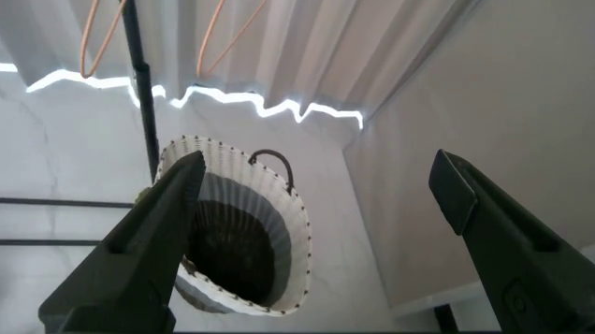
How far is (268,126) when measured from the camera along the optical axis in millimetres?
1503

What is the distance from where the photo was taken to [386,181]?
1272 millimetres

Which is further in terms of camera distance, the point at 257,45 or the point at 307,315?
the point at 257,45

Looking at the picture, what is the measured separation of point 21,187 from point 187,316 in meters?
0.736

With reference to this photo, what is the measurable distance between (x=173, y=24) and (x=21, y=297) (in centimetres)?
100.6

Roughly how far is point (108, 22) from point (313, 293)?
1279mm

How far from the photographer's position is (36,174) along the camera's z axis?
1.070 metres

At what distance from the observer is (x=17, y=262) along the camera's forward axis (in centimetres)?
92.0

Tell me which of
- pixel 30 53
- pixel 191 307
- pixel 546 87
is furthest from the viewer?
pixel 30 53

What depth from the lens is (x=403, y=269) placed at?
1.130 meters

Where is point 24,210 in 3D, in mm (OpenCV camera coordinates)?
(-918, 148, 1000)

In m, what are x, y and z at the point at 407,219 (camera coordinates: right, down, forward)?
(0.413, 0.198, 1.146)

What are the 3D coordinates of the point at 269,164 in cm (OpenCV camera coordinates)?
(-12.6, -1.2, 137.4)

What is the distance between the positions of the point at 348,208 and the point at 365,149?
28.5 centimetres

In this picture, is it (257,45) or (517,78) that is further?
(257,45)

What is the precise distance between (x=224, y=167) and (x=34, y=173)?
753 millimetres

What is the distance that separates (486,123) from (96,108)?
1.478 m

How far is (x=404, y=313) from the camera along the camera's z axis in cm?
109.9

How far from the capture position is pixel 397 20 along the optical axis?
1.225m

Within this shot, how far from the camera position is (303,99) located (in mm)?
1537

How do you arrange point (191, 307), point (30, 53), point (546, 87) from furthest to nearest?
point (30, 53) > point (191, 307) > point (546, 87)

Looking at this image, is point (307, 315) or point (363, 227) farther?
point (363, 227)

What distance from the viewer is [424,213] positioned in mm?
1078
